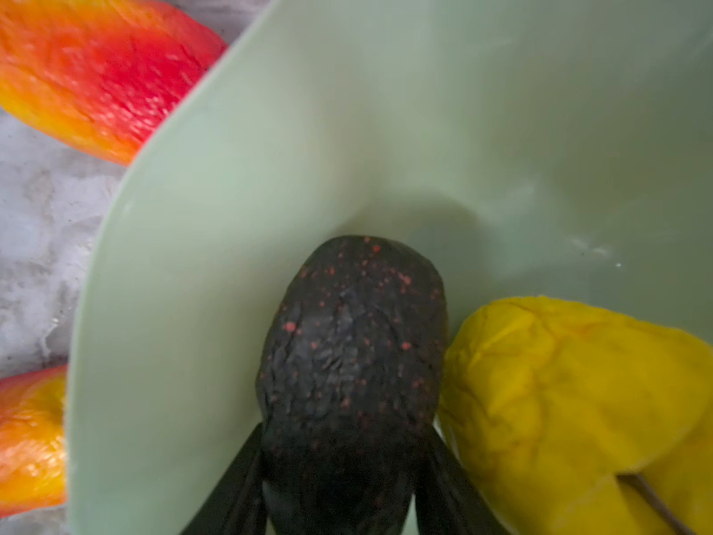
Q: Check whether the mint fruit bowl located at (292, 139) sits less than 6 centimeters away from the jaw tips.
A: No.
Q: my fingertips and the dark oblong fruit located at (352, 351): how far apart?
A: 0.042 meters.
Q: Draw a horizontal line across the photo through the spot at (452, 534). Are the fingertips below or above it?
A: Above.
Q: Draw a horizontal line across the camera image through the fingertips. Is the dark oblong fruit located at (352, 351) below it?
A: No.
